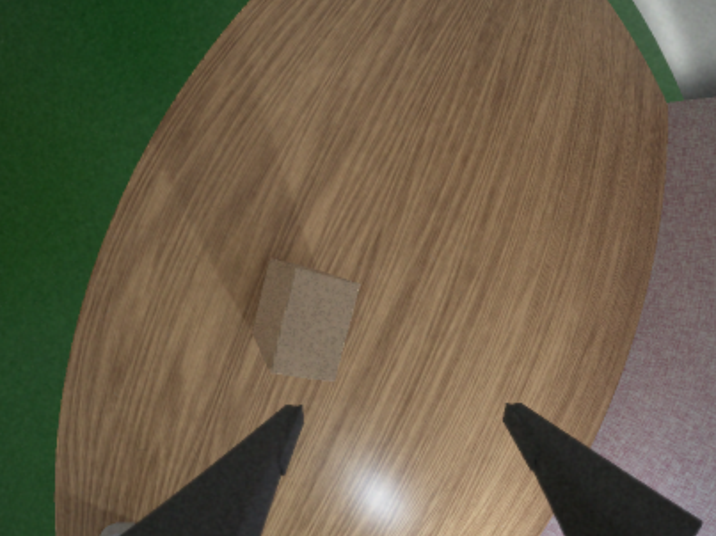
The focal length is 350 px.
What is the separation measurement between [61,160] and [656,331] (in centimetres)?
171.1

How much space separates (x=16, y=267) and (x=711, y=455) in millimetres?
1883

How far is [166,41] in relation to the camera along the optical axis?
0.909 metres

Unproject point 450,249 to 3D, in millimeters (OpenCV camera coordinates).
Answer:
(96, -20, 355)

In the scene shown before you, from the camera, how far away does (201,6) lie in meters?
0.933

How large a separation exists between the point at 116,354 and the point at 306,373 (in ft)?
0.561

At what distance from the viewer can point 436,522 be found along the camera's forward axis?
0.398m

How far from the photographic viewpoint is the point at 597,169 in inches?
18.57

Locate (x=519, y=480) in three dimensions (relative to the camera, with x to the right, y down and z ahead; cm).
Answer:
(27.0, 35.6, 46.8)

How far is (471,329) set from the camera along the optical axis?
0.378 m

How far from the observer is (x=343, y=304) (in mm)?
211

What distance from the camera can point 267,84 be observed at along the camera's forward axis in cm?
26.6

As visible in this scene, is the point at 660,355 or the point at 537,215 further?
the point at 660,355

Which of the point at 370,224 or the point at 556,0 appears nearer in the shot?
the point at 370,224

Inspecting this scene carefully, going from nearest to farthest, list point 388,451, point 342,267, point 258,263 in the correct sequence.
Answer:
1. point 258,263
2. point 342,267
3. point 388,451

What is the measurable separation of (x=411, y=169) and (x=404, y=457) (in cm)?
31.5

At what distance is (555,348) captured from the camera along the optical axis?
455 mm
